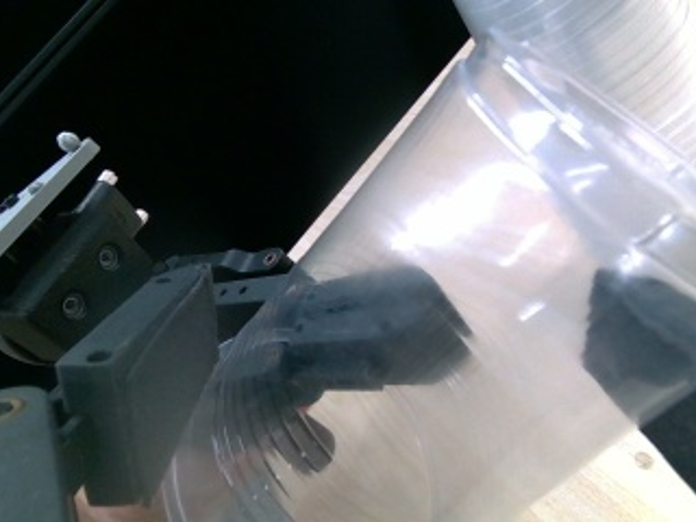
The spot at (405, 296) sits 10.9 centimetres from the camera.
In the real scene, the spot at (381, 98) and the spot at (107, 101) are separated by 53.0 centimetres, point to point.
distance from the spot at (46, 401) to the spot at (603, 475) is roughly 19.3 centimetres
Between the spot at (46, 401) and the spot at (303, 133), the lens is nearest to the spot at (46, 401).
